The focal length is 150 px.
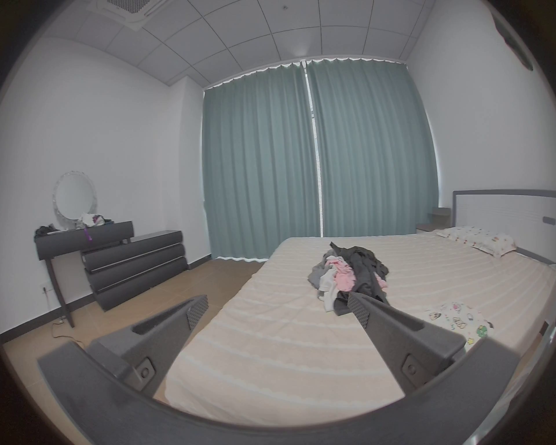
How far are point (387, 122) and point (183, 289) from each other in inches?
119.83

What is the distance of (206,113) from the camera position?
6.414 ft

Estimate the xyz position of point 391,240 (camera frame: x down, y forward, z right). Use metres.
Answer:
(0.160, 1.158, 1.047)

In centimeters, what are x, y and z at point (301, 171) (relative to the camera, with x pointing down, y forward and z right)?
(-61.3, 175.9, 29.1)

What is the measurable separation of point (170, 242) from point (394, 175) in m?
2.844

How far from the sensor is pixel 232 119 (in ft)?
6.146

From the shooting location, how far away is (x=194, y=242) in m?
1.958

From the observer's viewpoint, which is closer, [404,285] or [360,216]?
[404,285]

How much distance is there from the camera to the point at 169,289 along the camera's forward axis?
1.285 m

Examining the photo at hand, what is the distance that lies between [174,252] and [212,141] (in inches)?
65.57

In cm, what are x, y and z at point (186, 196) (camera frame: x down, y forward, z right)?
(-35.3, 184.6, -123.1)

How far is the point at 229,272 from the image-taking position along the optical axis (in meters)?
1.753

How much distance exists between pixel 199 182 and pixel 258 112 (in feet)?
4.318

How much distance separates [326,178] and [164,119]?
236.0 cm

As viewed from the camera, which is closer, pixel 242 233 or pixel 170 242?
pixel 170 242

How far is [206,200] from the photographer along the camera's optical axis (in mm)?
2127

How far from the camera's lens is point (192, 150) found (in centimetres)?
187.7

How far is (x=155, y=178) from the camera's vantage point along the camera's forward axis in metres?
1.531

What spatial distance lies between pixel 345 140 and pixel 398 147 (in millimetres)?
698

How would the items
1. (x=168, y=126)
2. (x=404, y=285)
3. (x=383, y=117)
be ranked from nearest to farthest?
(x=404, y=285) → (x=383, y=117) → (x=168, y=126)

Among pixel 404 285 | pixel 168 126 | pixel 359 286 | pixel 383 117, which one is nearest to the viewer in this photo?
pixel 359 286

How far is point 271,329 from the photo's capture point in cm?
38.8
